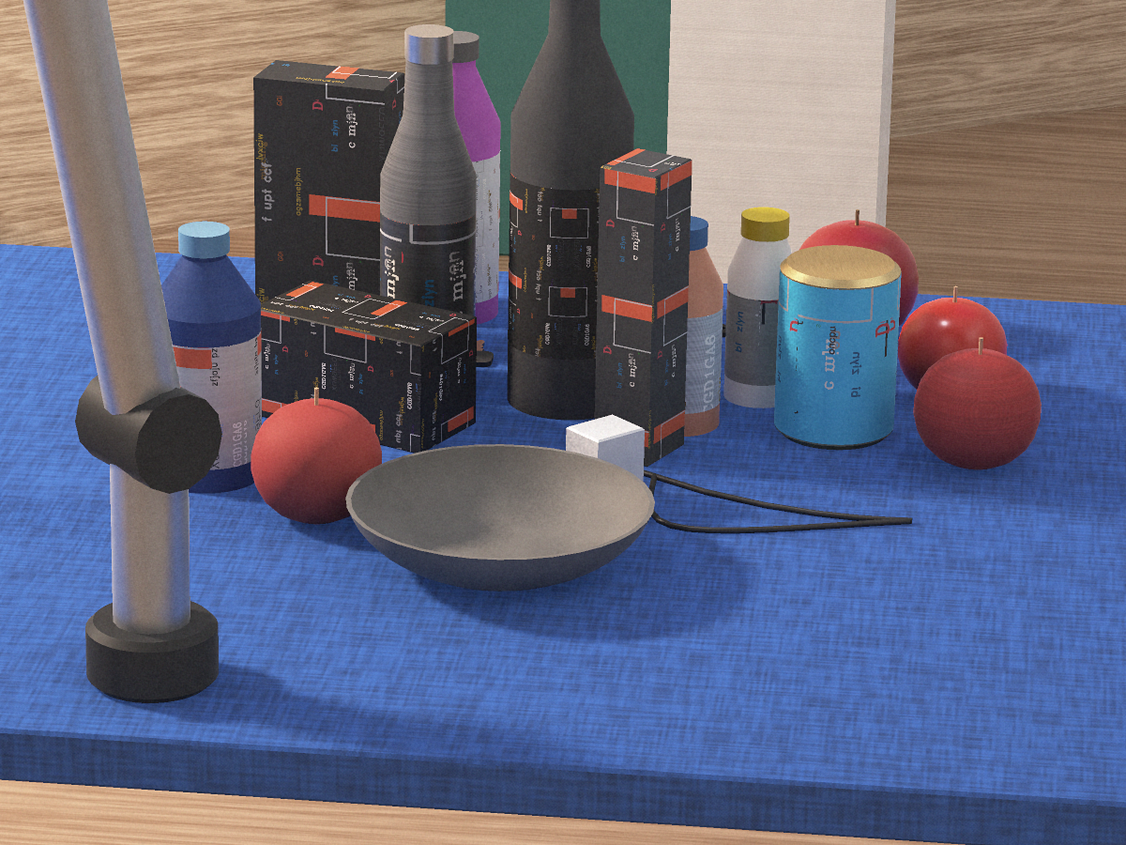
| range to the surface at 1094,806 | 220 cm |
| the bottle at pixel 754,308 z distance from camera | 270 cm |
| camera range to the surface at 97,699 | 229 cm |
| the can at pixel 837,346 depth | 262 cm |
